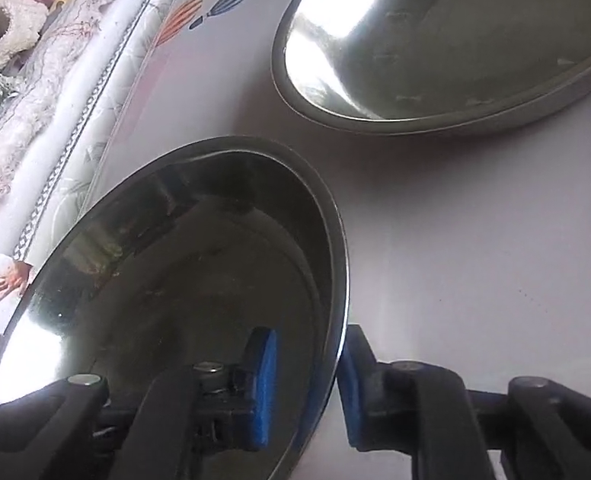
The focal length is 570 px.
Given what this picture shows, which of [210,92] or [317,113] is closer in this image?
[317,113]

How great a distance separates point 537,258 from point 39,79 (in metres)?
0.492

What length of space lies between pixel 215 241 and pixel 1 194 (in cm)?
30.6

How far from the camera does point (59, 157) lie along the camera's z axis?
20.09 inches

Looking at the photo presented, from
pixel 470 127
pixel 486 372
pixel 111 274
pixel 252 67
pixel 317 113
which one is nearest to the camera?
pixel 486 372

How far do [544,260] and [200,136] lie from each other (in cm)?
22.4

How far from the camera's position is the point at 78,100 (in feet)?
1.755

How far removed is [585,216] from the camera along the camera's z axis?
0.159 m

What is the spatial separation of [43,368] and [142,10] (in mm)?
575

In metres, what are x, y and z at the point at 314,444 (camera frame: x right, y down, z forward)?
(0.006, 0.064, 0.169)

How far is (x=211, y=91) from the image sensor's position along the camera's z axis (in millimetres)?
354

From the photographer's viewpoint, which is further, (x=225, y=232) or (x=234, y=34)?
(x=234, y=34)

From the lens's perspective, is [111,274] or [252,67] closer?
[111,274]

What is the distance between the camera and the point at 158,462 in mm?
67

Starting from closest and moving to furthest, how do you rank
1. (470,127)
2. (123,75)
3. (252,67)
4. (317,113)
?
(470,127) < (317,113) < (252,67) < (123,75)

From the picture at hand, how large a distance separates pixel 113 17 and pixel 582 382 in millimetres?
620

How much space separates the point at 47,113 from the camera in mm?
484

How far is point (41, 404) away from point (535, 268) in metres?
0.139

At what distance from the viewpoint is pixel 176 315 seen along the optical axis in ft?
0.675

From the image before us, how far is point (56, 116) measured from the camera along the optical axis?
1.639ft

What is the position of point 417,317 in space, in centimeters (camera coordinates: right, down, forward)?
(3.9, 2.5, 17.8)

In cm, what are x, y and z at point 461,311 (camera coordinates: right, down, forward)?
(5.1, 2.2, 17.0)

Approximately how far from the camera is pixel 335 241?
0.147 metres
